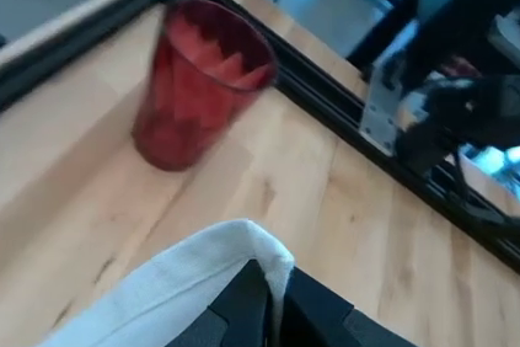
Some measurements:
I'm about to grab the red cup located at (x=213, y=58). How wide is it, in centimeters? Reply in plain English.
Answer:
To fit around the red cup located at (x=213, y=58), the fingers should spread 7.3cm.
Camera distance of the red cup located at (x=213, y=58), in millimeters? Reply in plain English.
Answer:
The red cup located at (x=213, y=58) appears at a camera distance of 312mm.
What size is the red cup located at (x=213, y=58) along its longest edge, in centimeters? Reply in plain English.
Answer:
The estimated length of the red cup located at (x=213, y=58) is 12.6cm.
